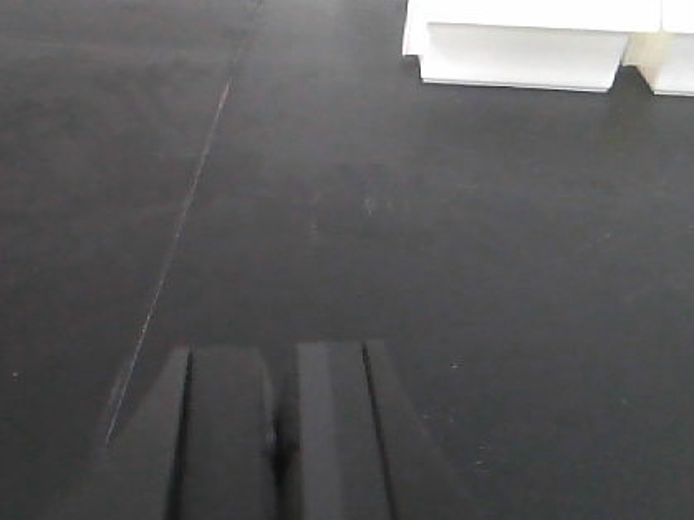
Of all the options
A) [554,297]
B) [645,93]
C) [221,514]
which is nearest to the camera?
[221,514]

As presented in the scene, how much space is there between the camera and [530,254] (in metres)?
0.42

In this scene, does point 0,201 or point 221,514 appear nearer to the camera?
point 221,514

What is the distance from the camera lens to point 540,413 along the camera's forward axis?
33.4 cm

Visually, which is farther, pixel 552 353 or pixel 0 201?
pixel 0 201

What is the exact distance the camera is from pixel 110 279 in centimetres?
37.5

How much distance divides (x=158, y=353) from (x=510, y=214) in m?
0.21

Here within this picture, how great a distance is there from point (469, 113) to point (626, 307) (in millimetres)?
200

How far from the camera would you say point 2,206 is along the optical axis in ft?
1.37

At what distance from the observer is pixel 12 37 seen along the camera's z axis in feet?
1.98

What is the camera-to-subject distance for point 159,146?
0.48 metres

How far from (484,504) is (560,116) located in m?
0.33

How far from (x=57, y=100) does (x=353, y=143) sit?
0.20 m

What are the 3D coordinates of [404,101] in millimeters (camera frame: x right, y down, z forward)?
(40, -108, 556)

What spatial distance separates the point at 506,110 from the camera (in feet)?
1.81

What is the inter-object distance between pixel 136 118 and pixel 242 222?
0.14 m

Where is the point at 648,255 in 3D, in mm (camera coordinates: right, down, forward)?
(150, -3, 427)

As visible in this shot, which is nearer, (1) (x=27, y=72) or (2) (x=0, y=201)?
(2) (x=0, y=201)

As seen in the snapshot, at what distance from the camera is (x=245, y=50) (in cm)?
61.1

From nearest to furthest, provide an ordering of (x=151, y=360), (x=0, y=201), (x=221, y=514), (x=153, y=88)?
(x=221, y=514)
(x=151, y=360)
(x=0, y=201)
(x=153, y=88)

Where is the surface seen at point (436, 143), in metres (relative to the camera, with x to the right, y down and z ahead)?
(0.055, -0.072, 0.508)

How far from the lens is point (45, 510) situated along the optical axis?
0.880 ft

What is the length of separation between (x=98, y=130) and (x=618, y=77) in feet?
1.22
